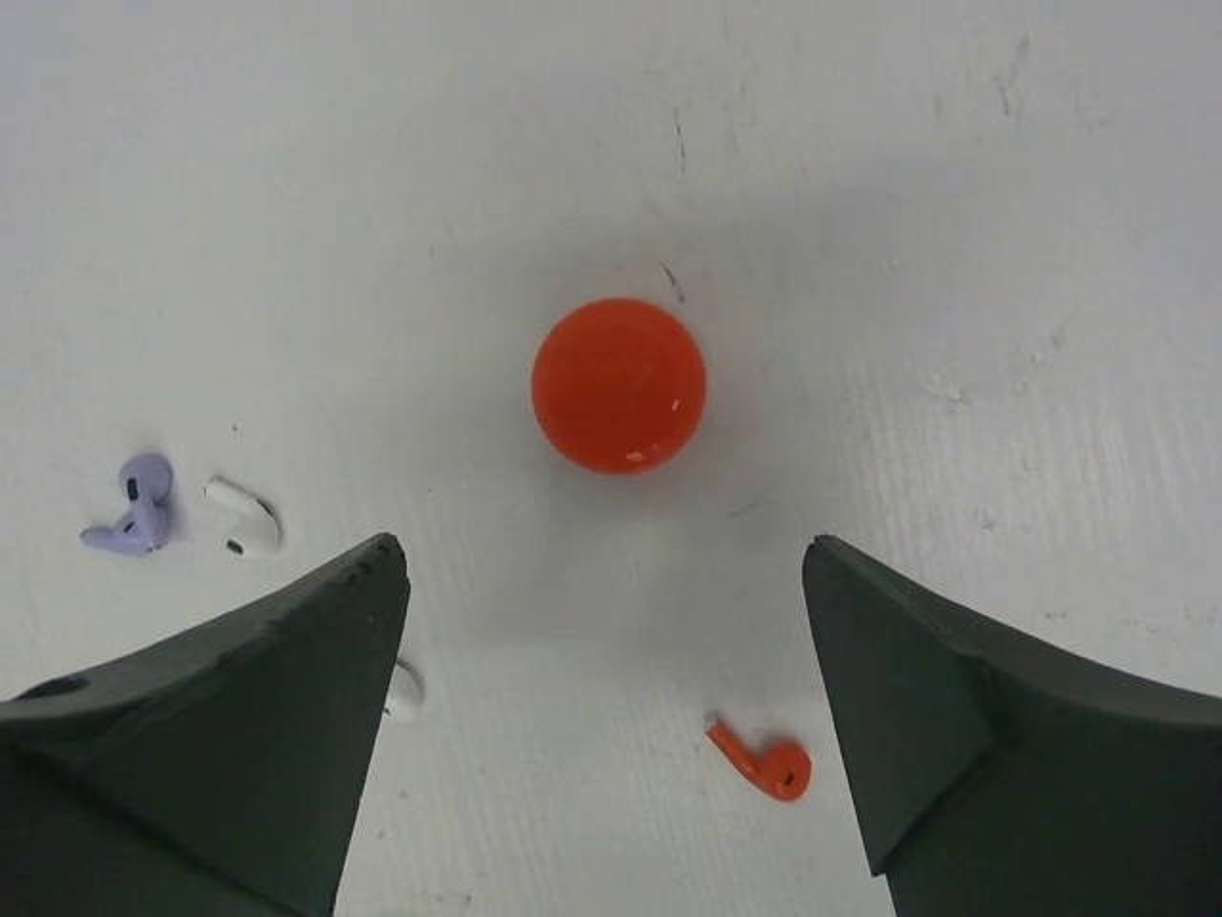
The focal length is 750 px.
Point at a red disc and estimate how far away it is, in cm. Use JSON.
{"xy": [617, 381], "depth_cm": 20.2}
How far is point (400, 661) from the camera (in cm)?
23.7
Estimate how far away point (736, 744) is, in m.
0.219
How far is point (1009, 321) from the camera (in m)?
0.203
